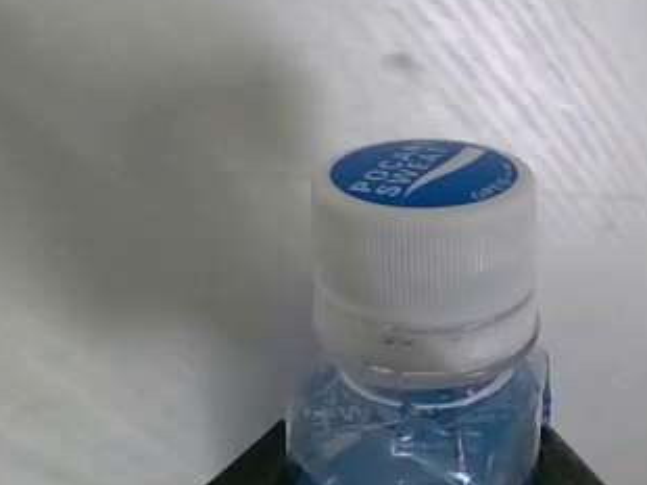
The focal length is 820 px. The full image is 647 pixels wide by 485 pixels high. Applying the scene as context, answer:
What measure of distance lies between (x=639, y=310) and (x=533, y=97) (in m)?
0.07

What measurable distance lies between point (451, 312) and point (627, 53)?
0.289ft

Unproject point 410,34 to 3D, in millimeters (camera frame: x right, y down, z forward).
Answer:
(16, -37, 152)

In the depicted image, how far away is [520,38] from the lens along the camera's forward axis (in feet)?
0.52

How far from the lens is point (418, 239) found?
0.10 meters

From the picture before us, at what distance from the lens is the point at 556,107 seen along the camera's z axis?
0.17 m

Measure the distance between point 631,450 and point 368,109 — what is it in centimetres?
12.6

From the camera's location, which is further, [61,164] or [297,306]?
[297,306]

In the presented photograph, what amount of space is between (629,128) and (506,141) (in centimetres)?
3.0

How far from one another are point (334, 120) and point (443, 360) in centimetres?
6.0

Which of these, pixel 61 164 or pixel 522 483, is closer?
pixel 522 483

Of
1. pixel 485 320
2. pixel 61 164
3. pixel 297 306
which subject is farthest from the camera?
pixel 297 306

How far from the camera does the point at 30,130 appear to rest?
0.14 m

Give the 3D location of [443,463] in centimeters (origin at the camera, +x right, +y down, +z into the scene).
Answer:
(1.7, 3.1, 11.0)

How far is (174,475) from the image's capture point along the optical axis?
17.4 centimetres

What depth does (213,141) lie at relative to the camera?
0.15 m

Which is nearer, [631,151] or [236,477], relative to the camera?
[236,477]

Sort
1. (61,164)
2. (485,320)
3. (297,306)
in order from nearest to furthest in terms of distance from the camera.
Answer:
(485,320)
(61,164)
(297,306)

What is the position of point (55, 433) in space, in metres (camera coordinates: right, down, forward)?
(-0.051, 0.037, 0.163)

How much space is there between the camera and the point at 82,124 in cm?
14.3

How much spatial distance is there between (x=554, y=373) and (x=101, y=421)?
0.10 metres

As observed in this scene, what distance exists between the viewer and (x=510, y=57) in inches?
6.26

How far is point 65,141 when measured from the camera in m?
0.14
